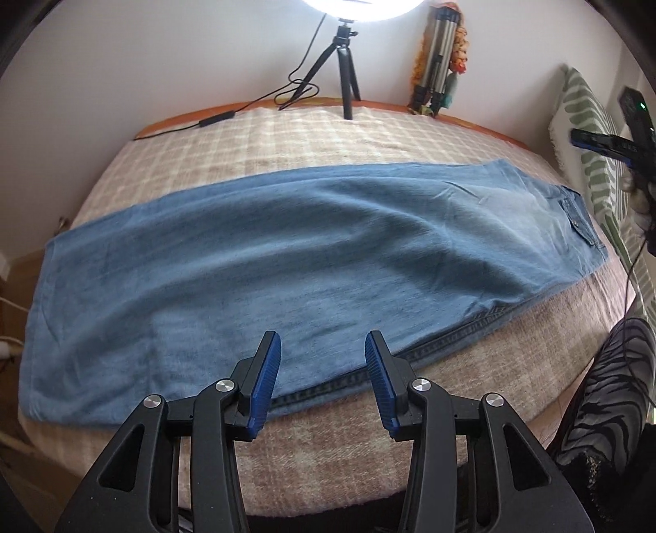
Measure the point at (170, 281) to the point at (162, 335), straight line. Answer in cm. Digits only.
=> 4.5
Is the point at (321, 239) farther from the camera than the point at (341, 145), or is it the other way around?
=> point at (341, 145)
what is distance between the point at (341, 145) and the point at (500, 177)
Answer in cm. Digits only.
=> 28.5
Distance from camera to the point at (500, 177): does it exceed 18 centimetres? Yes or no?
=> Yes.
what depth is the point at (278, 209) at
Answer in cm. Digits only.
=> 20.5
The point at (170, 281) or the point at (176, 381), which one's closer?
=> point at (176, 381)
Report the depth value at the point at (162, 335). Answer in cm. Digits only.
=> 15.2
